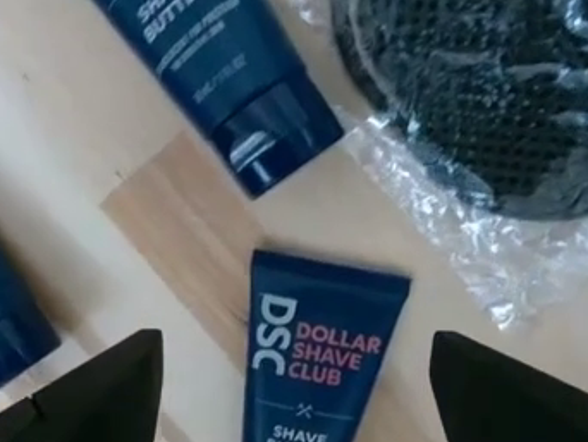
Input: To point the jaws dead-on at the dark-blue tube at pixel (303, 401), how much should they move horizontally and vertically in the gripper frame?
Output: 0.3 inches right / 1.6 inches down
Input: I need the distance from the fingertips to the wrapped tin at pixel (554, 66).
Output: 3.1 inches
Input: If the hand keeps moving straight where it points, how far until the fingertips are level with the dark-blue tube at pixel (303, 401)?
Output: 1.7 inches
